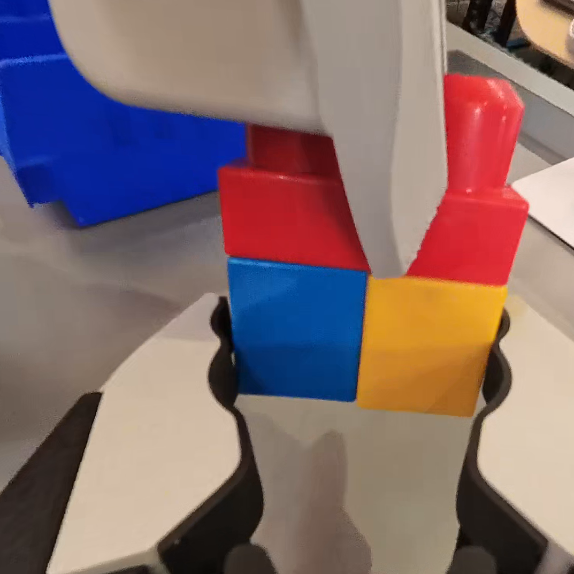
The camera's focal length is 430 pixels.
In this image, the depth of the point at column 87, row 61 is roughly 8 cm.
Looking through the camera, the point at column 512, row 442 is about 7 cm away.
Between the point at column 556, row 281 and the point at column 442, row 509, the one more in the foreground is the point at column 442, row 509.
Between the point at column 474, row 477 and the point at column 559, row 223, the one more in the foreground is the point at column 474, row 477.
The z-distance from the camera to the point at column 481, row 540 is 7 cm.
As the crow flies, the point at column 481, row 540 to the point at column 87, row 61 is 10 cm.
